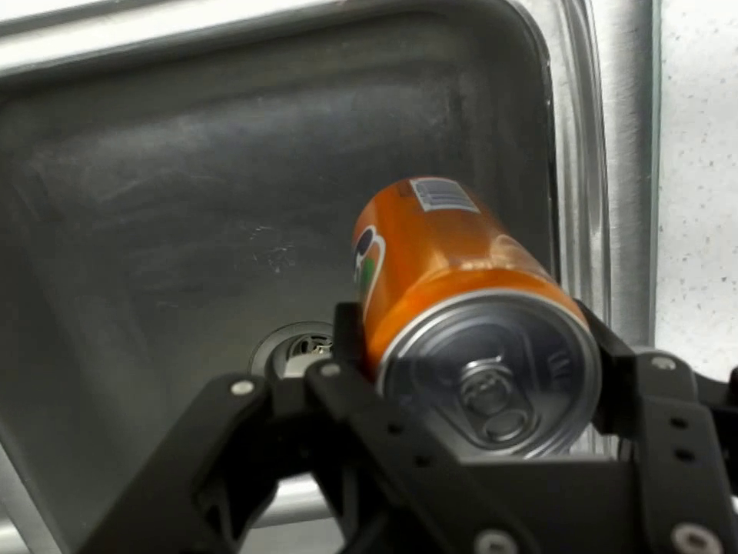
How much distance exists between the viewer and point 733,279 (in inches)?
12.48

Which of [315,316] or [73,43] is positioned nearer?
[73,43]

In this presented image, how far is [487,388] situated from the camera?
0.139m

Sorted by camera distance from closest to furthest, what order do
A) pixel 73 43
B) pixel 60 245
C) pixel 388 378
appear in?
pixel 388 378
pixel 73 43
pixel 60 245

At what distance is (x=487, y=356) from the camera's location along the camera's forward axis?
0.138 metres

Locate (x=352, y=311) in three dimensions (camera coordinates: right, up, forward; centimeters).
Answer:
(-0.5, -1.0, 16.0)

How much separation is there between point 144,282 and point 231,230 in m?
0.086

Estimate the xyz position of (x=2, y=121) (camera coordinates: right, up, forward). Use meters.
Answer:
(-0.247, 0.105, 0.372)

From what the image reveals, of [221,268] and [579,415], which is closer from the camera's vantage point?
[579,415]

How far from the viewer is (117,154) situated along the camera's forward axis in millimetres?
401

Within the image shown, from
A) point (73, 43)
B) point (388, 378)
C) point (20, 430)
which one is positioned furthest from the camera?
point (20, 430)

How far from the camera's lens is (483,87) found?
366 millimetres

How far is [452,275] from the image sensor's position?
0.443 feet

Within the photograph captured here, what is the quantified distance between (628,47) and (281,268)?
0.935 feet

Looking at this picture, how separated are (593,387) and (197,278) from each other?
0.367 m

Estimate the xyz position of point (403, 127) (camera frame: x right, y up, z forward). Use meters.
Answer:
(0.025, 0.107, 0.399)

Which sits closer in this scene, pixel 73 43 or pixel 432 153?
pixel 73 43

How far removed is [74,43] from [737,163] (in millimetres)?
331

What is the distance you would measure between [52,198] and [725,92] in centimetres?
42.8

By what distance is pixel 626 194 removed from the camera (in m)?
0.292

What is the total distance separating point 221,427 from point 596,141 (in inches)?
9.67

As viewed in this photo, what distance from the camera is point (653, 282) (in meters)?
0.315

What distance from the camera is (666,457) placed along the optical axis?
86 millimetres
